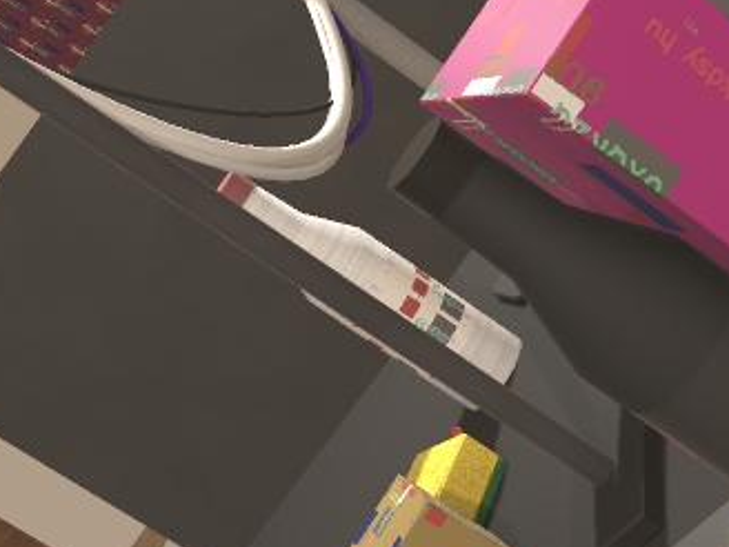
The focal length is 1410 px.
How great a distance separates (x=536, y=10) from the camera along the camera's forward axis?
0.492 metres

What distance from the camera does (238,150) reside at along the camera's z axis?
706mm

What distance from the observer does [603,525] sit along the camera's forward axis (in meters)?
0.688

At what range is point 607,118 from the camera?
1.444 feet

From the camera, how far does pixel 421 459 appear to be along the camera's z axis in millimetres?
909

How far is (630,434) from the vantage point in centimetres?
71.9

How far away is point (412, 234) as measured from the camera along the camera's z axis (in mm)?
1273

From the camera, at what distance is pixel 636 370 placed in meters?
0.467

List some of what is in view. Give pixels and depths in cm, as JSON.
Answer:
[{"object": "bottle", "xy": [705, 361], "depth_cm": 46.5}]
